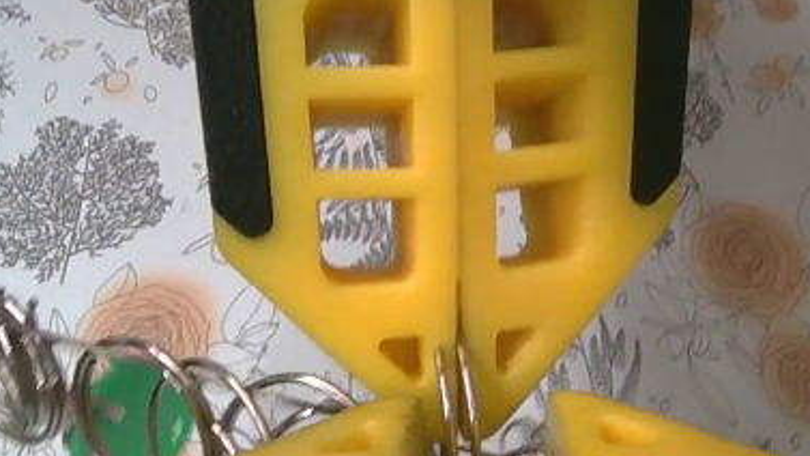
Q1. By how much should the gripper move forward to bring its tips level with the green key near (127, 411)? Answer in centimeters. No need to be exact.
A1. roughly 11 centimeters

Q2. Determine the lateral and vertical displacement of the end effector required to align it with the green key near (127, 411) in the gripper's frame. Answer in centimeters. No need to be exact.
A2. left by 10 centimeters, down by 10 centimeters

